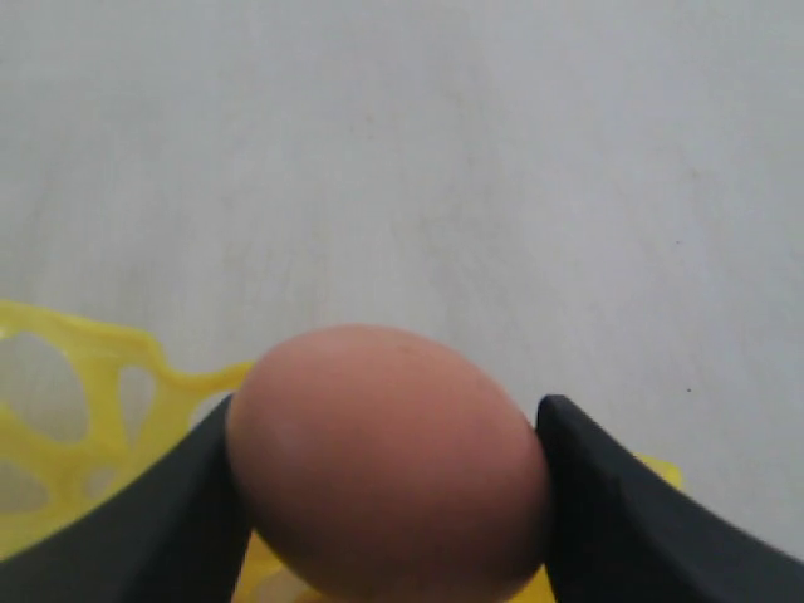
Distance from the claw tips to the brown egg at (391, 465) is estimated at 0.03 m.
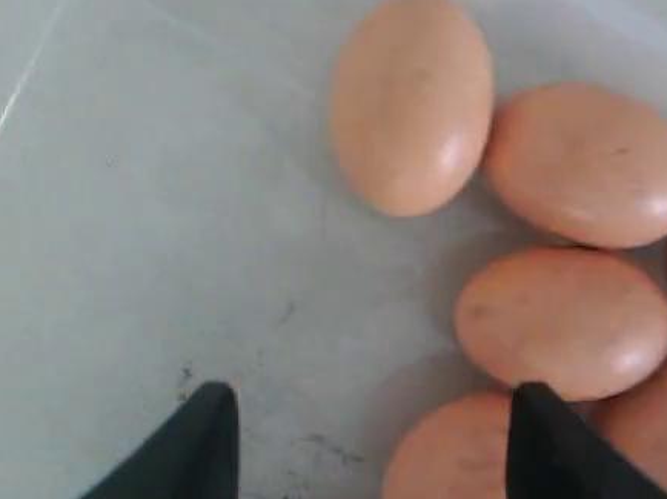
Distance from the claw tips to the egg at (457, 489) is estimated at 0.08 m.
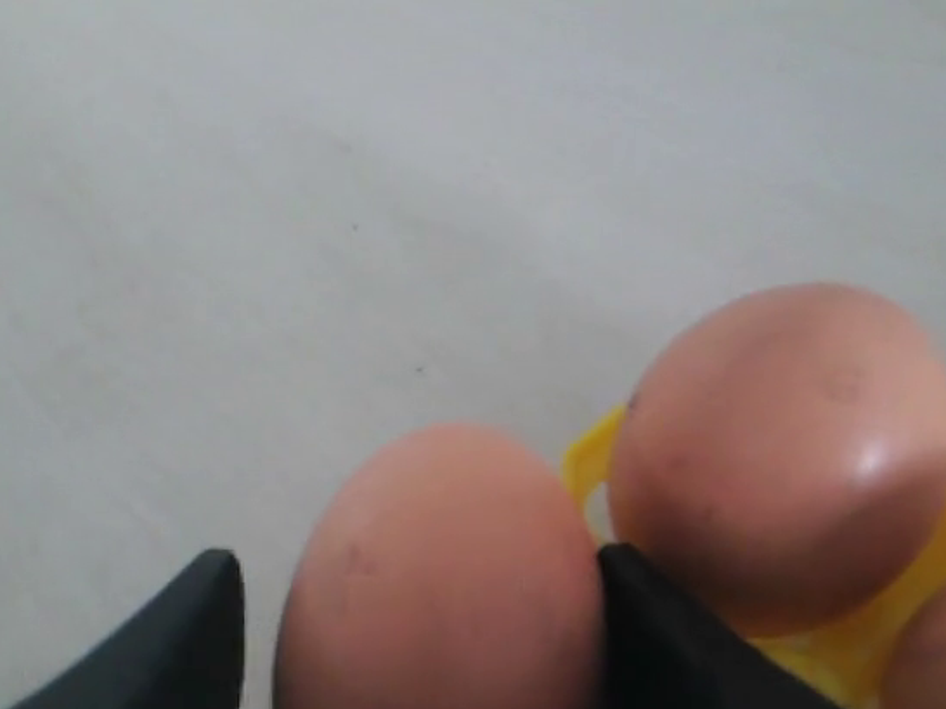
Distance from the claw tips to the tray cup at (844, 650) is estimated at 0.07 m.
